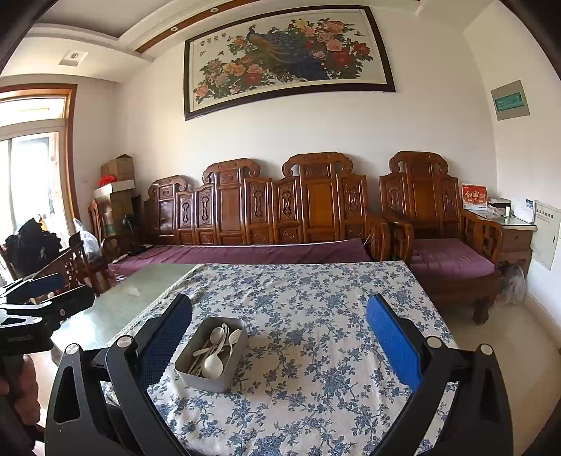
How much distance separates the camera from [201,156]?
173.3 centimetres

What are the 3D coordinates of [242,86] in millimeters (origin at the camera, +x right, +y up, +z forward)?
(-309, 1251, 1458)

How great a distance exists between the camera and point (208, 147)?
1.697 metres

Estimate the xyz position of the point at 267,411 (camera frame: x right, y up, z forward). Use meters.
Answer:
(-0.023, -0.331, 0.312)

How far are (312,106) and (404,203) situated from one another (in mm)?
1000

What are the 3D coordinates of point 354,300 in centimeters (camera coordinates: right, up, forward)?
(24.1, -20.3, 64.5)

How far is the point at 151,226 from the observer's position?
193.4cm

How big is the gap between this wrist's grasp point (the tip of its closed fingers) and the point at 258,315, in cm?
54.2

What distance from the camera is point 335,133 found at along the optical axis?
56.83 inches

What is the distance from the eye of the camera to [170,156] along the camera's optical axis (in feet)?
5.902

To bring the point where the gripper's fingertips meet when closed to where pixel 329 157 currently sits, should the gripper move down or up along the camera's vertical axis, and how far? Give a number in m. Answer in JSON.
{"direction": "up", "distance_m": 0.612}

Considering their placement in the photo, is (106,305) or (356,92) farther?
(356,92)

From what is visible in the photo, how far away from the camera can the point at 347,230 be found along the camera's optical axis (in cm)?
149.2

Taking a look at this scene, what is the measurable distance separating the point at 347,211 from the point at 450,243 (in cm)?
80.3

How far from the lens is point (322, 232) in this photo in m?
1.535

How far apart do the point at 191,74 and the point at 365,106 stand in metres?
1.597

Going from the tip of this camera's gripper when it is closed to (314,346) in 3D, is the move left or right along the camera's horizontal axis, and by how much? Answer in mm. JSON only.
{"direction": "right", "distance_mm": 85}

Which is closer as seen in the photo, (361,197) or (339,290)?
(339,290)

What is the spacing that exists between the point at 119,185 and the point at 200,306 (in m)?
1.816

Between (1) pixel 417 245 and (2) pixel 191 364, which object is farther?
(1) pixel 417 245

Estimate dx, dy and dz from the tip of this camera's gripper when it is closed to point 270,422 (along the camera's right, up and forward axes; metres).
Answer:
(-0.017, -0.302, 0.155)

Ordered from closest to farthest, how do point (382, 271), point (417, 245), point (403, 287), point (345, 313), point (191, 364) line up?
point (191, 364) < point (345, 313) < point (403, 287) < point (382, 271) < point (417, 245)

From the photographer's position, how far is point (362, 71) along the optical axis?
1.215 m

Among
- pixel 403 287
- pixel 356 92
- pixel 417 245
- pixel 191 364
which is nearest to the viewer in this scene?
pixel 191 364

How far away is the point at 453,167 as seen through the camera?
1251 mm

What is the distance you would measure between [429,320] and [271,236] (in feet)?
4.199

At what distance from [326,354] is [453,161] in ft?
5.755
